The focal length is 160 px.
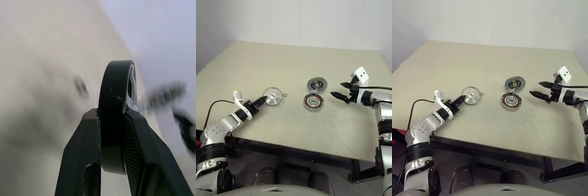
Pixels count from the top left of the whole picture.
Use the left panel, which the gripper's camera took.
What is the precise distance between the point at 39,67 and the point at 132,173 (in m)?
0.121

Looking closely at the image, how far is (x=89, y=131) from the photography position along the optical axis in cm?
6.9

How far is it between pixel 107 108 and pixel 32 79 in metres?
0.080

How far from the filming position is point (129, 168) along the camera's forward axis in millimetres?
74

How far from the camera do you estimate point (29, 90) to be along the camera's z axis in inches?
4.92

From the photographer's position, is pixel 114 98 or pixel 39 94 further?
pixel 39 94

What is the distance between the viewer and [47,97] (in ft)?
0.458

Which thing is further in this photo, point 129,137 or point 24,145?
point 24,145

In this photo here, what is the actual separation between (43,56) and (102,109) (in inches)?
4.19

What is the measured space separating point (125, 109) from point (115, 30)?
69.0 centimetres

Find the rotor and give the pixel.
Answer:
[116, 106]

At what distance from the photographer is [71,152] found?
0.206ft

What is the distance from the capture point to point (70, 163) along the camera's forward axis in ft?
0.197

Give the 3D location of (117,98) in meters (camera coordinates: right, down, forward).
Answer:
(0.010, 0.001, 0.083)

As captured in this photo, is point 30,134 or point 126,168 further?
point 30,134

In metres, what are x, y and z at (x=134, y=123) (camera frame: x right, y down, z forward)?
(0.016, 0.011, 0.073)

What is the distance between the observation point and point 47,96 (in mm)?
142

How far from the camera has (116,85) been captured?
88 millimetres
